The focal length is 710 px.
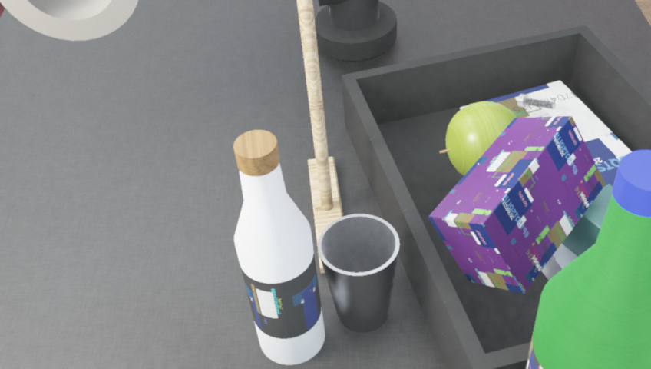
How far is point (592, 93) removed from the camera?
0.836m

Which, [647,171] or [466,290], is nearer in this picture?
[647,171]

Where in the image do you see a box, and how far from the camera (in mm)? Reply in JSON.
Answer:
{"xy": [519, 202], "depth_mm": 556}

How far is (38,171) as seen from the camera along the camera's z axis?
0.845m

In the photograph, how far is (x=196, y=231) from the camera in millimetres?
754

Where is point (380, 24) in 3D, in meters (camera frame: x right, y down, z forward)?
(0.074, -0.214, 0.956)

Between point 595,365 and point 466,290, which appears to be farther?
point 466,290

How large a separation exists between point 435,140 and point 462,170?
11.7cm

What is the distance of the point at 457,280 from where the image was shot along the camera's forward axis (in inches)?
26.60

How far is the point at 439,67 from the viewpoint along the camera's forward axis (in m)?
0.818

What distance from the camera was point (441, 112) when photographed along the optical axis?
2.825 ft

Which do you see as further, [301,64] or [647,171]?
[301,64]

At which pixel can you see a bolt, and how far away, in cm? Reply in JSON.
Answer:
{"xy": [534, 102], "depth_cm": 79.7}

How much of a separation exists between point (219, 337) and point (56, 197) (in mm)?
289

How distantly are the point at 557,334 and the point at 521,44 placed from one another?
19.42 inches

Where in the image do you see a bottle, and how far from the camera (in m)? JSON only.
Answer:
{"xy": [276, 256], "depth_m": 0.530}

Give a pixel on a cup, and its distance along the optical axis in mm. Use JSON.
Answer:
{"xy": [360, 254], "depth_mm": 648}

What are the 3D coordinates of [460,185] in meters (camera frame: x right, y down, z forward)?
(0.113, 0.001, 0.595)

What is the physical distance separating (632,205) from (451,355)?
0.276 metres

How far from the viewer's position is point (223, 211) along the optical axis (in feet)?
2.533

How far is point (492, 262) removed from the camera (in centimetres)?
56.4
